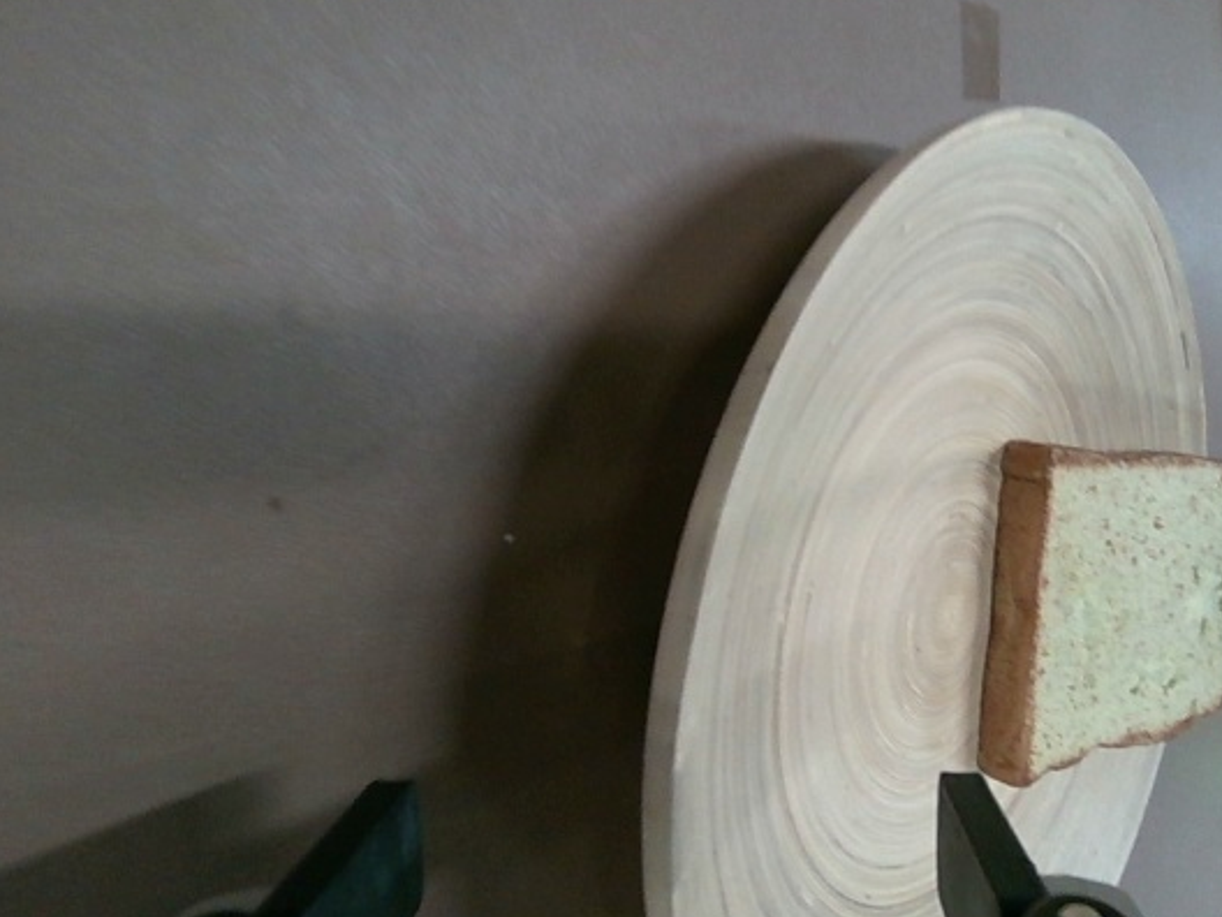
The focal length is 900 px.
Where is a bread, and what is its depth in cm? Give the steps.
Pixel: (1130, 552)
Edges: (1113, 743), (1138, 453)
Size in the image = sqrt((1138 - 1113)**2 + (743 - 453)**2) = 291 px
Real size ~ 10.7 cm
Depth = focal length * real size / size in the image = 900 * 10.7 / 291 = 33.1 cm
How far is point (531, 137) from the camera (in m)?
0.18
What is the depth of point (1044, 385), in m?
0.31
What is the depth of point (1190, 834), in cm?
56.2
